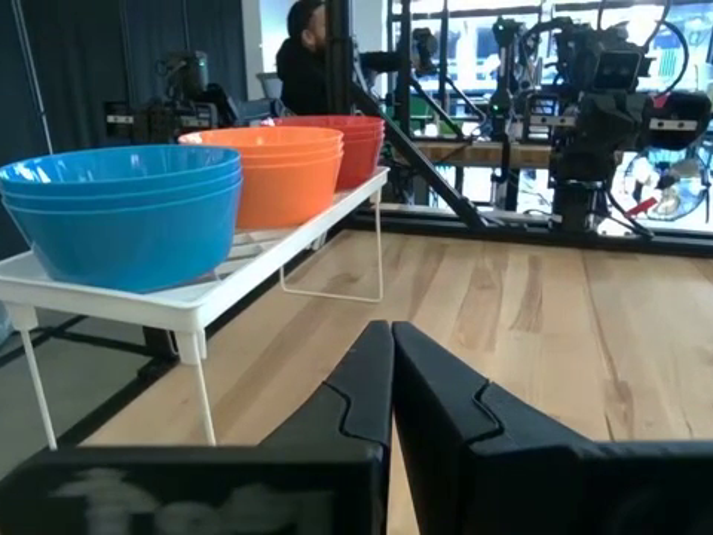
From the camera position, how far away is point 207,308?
0.722 ft

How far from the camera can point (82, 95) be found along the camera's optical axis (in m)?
2.486

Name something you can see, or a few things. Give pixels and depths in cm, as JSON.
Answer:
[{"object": "white lattice rack", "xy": [104, 302], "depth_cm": 22.4}]

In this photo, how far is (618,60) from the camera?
1.754ft

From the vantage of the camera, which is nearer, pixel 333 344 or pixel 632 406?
pixel 632 406

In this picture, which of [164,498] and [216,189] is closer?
[164,498]

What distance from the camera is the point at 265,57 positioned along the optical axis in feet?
11.362

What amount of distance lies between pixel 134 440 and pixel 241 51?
11.869ft

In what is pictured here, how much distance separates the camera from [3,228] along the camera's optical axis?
2204mm

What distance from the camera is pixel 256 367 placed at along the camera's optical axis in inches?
17.23

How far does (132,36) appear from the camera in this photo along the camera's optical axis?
2.696m

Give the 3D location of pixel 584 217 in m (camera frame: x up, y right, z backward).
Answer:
(0.073, 0.335, -0.711)

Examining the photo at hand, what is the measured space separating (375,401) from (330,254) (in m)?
0.650

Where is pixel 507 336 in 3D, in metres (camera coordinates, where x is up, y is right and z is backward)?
(-0.068, 0.149, -0.480)

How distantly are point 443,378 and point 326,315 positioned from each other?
1.492 feet

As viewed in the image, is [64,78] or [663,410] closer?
[663,410]

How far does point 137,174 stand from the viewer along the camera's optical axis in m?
0.299
